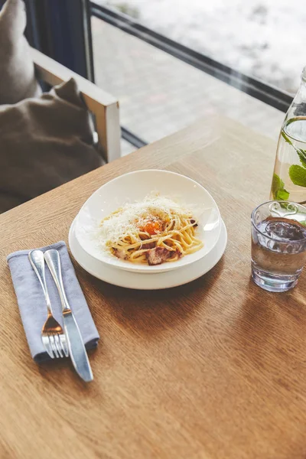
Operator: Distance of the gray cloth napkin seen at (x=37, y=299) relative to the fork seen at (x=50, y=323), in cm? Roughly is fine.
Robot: It's about 5 cm.
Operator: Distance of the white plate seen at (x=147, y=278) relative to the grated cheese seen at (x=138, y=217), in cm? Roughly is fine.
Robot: It's about 10 cm.
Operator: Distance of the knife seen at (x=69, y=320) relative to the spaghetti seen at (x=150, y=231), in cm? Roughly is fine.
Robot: It's about 18 cm.
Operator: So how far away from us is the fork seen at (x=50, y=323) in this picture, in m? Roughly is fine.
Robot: I'd estimate 0.99 m.
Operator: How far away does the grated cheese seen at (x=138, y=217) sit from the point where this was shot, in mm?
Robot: Close to 1095 mm.
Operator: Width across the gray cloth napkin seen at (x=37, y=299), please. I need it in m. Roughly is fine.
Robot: About 0.09 m across.
